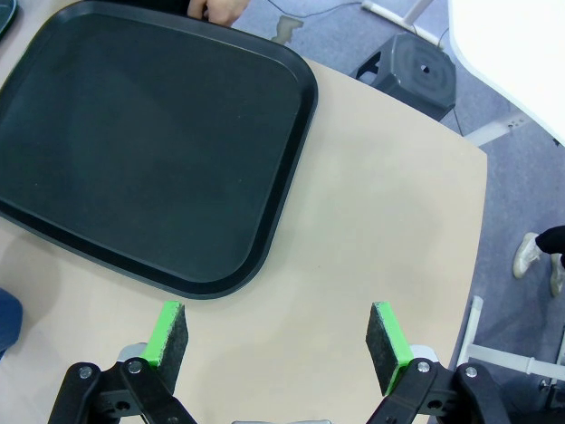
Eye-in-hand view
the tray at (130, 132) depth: 28.5 cm
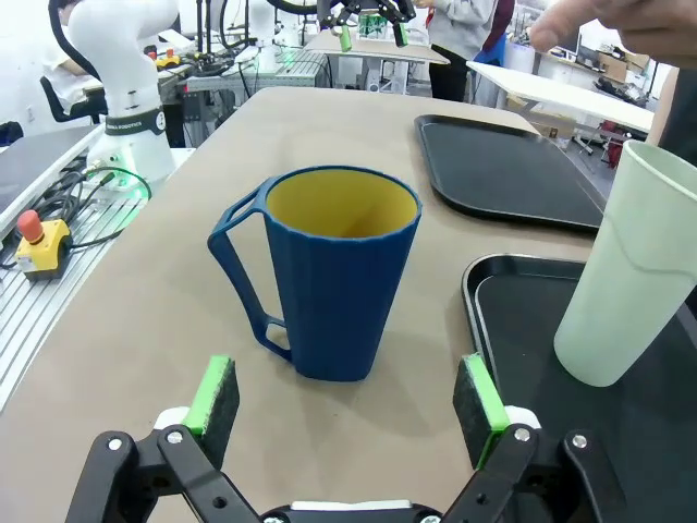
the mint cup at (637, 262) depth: 17.8 cm
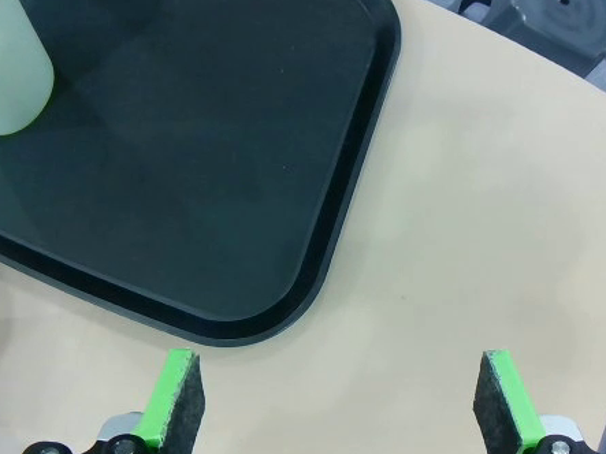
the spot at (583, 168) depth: 33.2 cm
